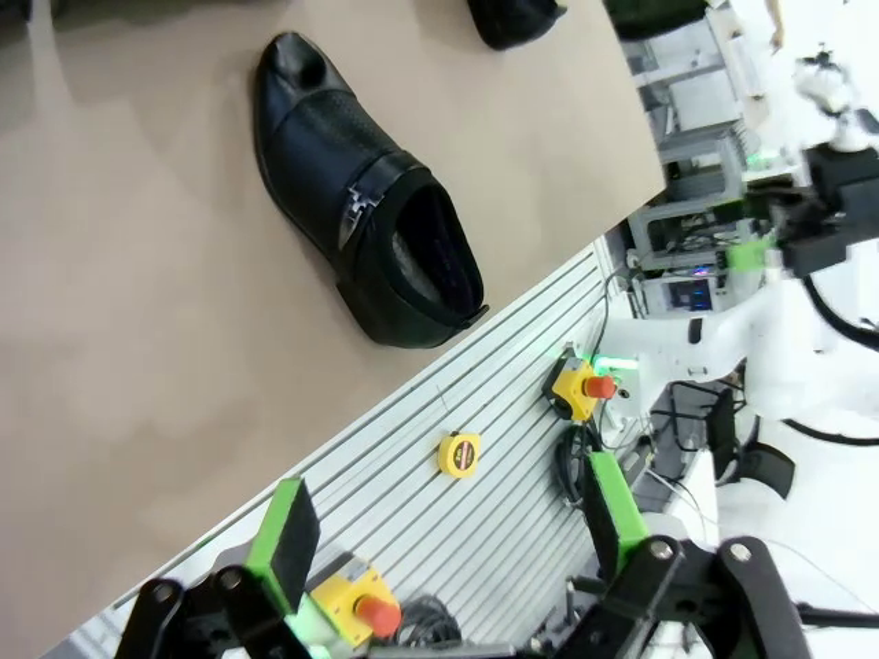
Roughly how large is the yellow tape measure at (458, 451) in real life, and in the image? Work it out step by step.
True size ≈ 6.1 cm
Edges: (458, 433), (458, 478)
Apparent size = 478 - 433 = 45 px
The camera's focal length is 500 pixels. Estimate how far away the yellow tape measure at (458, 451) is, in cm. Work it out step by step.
Distance = focal length * true size / apparent size = 500 * 6.1 / 45 = 67.8 cm
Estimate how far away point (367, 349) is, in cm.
41.1
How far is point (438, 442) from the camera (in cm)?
65.0
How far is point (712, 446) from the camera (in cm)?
226.4
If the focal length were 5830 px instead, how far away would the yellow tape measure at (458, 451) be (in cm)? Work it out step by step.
Distance = focal length * true size / apparent size = 5830 * 6.1 / 45 = 790.3 cm
